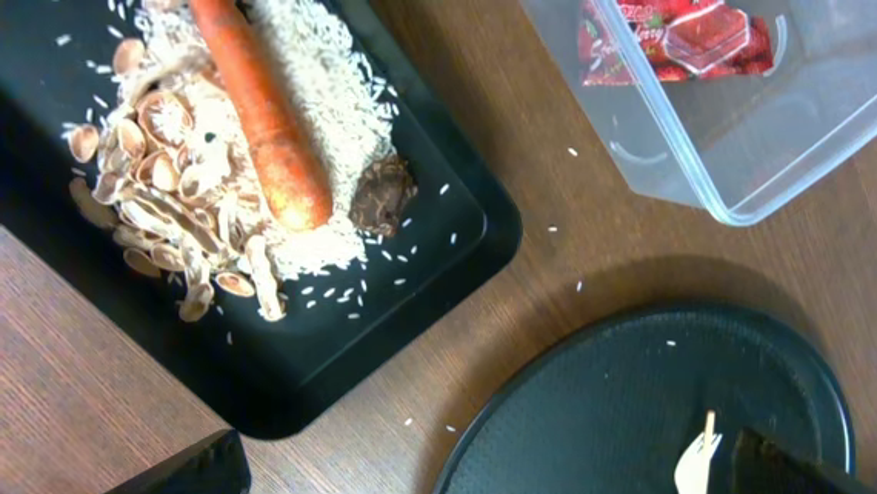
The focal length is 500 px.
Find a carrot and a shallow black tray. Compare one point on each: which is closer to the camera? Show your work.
Carrot: pixel (265, 114), depth ≈ 23.6 cm
Shallow black tray: pixel (439, 263), depth ≈ 30.3 cm
Depths: 23.6 < 30.3
Answer: carrot
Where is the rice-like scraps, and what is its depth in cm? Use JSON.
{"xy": [333, 93], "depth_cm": 26.2}
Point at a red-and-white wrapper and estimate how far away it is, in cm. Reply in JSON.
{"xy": [668, 36], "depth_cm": 30.2}
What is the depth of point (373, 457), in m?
0.321
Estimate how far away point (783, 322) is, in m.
0.387
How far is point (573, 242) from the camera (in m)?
0.326
